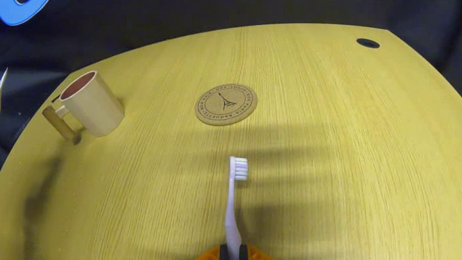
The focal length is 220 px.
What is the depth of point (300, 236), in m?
0.183
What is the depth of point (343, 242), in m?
0.168
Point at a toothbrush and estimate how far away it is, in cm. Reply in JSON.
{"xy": [237, 161], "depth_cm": 19.6}
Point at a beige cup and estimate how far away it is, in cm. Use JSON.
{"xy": [87, 99], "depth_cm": 26.8}
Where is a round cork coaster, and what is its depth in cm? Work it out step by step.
Position in the image: (225, 106)
Opposite edges: (195, 110), (256, 98)
Size in pixels = √((256 - 195)² + (110 - 98)²) = 62 px
Real size ≈ 9.2 cm
Depth = focal length × real size / size in pixels = 220 × 9.2 / 62 = 32.6 cm
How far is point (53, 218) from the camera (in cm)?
25.4
